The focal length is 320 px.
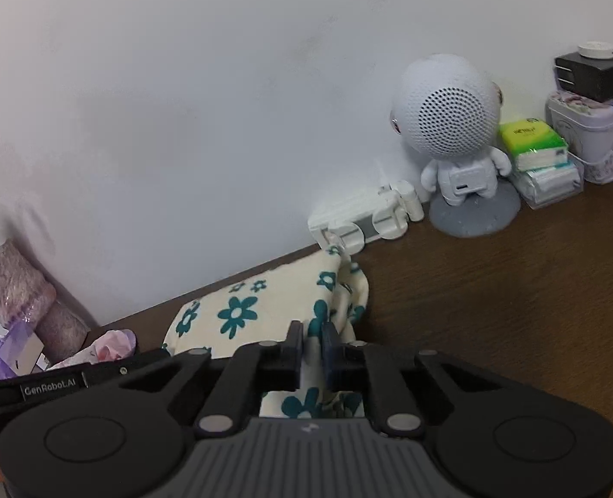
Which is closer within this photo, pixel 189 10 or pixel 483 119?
pixel 483 119

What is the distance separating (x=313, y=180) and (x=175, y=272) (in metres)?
0.225

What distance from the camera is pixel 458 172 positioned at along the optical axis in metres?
0.221

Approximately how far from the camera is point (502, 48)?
198 millimetres

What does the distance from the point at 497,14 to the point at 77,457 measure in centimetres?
34.0

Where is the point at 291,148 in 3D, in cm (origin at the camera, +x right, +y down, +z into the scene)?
(-1.4, -9.2, 28.6)

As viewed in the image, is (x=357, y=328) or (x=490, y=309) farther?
(x=357, y=328)

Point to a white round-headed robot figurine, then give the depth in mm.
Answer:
(454,132), 188 mm

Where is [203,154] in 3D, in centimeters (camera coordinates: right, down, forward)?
(-10.1, -9.4, 29.6)

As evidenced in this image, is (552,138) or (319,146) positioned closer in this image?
(552,138)

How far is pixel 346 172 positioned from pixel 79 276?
1.502ft

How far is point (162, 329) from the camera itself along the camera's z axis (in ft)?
1.176

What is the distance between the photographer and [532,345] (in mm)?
141

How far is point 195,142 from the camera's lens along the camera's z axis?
0.951 ft

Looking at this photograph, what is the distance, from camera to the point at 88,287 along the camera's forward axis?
1.485ft

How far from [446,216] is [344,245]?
9.5 cm

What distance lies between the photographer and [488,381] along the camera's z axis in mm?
67

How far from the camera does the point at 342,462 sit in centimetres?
4.5
